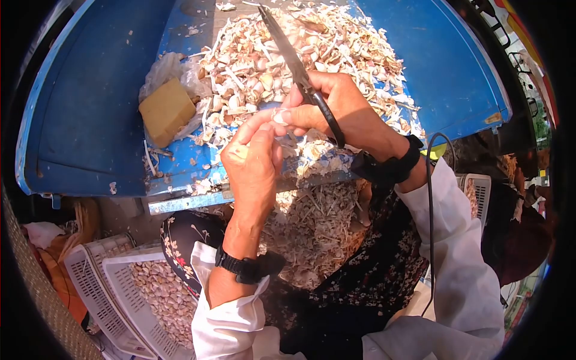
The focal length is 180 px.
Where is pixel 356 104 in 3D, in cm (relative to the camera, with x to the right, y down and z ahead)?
(7.6, -7.0, 17.2)

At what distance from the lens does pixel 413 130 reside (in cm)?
32.0

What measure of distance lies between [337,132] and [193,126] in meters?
0.22

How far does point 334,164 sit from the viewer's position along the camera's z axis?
29.7 centimetres

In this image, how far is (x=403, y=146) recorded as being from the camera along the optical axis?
0.17 meters

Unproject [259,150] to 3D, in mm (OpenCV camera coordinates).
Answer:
(-25, -22, 191)

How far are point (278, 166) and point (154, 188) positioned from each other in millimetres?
220

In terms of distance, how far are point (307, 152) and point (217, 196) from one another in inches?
6.24

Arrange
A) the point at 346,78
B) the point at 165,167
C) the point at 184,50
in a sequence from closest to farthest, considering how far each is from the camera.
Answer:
the point at 346,78 < the point at 165,167 < the point at 184,50

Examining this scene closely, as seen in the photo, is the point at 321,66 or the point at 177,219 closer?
the point at 177,219

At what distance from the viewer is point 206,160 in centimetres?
27.8

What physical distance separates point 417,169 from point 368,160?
0.238 ft

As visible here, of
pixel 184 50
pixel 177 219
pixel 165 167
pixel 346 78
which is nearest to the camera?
pixel 346 78

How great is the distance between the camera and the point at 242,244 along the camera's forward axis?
0.668 feet

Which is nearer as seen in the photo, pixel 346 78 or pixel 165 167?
pixel 346 78

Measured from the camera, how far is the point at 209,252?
232 millimetres

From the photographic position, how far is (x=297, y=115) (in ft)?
0.63

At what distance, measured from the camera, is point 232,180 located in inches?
8.17

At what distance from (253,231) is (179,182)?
0.15 meters

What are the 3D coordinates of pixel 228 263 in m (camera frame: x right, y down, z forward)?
(-0.067, 0.113, 0.198)

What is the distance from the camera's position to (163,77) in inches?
9.69

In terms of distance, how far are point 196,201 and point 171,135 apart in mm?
118

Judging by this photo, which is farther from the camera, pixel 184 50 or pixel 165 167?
pixel 184 50
